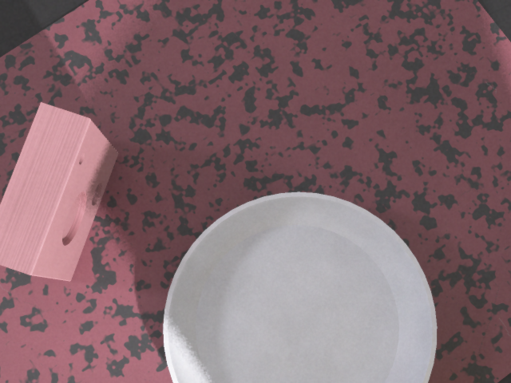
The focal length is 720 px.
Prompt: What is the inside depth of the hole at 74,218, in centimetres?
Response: About 0.3 centimeters

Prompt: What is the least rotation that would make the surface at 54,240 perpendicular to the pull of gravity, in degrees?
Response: About 90°

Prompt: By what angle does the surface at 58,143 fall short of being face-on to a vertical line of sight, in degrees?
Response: About 0°

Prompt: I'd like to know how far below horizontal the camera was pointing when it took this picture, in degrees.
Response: About 81°

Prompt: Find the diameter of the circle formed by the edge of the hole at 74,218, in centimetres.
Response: About 2.5 centimeters

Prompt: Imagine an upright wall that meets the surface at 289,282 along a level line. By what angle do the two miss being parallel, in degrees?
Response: About 90°

